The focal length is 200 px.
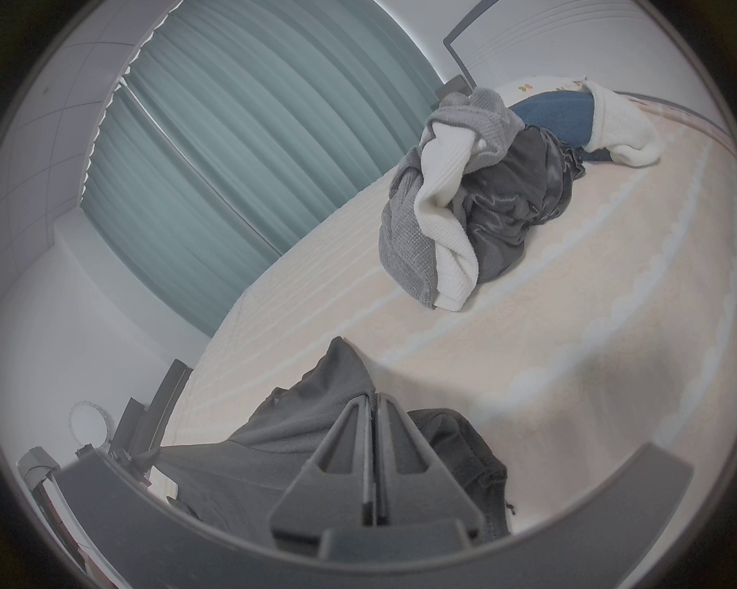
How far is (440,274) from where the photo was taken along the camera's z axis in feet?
0.533

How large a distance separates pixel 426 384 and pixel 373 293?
5.70 inches

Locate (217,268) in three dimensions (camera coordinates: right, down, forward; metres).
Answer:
(-1.372, -0.237, 1.534)

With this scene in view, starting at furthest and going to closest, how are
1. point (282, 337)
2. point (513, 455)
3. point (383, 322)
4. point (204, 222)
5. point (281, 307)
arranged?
point (204, 222), point (281, 307), point (282, 337), point (383, 322), point (513, 455)

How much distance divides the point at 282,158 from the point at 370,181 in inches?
24.72

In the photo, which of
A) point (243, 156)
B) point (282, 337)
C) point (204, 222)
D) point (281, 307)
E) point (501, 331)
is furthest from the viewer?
point (204, 222)

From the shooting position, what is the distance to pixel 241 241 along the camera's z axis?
4.686 feet

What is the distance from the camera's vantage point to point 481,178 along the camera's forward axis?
0.451 ft

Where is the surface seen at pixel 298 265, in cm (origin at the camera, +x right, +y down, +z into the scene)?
(-24.3, -9.9, 66.7)

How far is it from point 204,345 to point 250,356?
7.671 feet

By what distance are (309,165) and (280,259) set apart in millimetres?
669

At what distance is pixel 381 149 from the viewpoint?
3.766 ft

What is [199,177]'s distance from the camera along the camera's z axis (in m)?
1.075

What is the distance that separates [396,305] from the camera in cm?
21.7

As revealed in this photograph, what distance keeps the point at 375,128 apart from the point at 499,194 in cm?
137.2

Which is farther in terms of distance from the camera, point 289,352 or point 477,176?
point 289,352

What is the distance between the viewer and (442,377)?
0.133 metres

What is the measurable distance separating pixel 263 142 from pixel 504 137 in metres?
1.510

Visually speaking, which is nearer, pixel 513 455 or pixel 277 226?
pixel 513 455

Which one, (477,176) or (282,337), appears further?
(282,337)

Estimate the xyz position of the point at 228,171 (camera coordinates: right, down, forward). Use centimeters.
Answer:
(-100.5, -88.2, 110.2)

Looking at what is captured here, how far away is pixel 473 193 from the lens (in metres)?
0.136

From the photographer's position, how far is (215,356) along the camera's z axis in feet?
2.155
